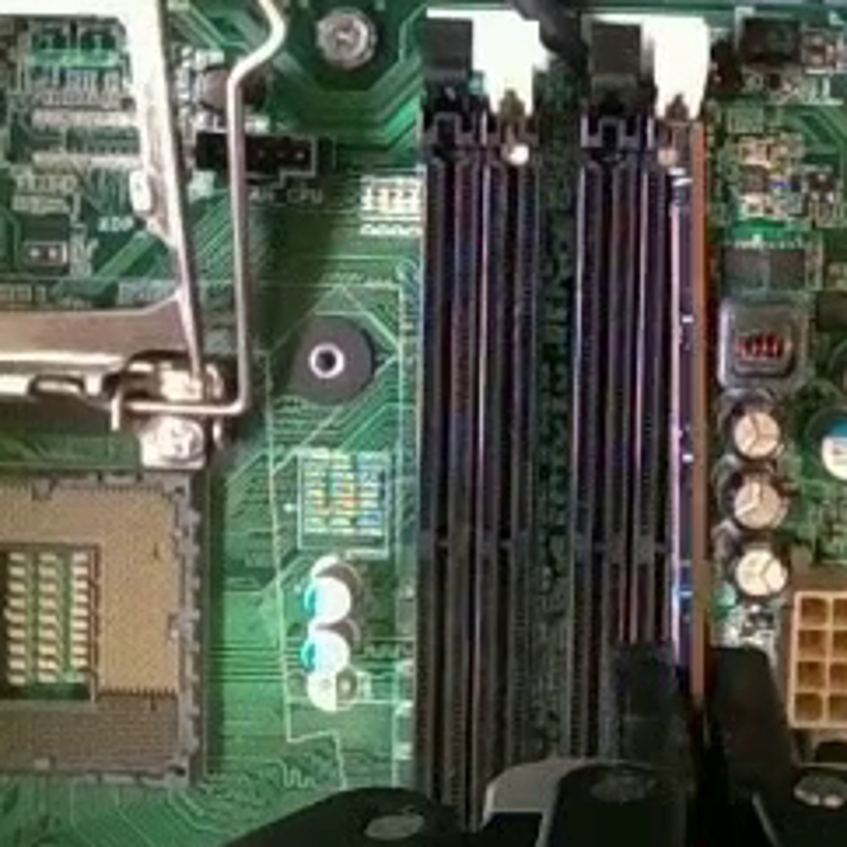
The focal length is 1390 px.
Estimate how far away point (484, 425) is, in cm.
18.3
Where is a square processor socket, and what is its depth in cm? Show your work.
Pixel: (47, 593)
Endpoints: (44, 771), (54, 477)
Apparent size = √((54 - 44)² + (771 - 477)²) = 294 px
Actual size ≈ 4.1 cm
Distance from the camera = focal length · actual size / apparent size = 1390 · 4.1 / 294 = 19.4 cm
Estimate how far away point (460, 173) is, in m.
0.180
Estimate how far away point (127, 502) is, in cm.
18.7
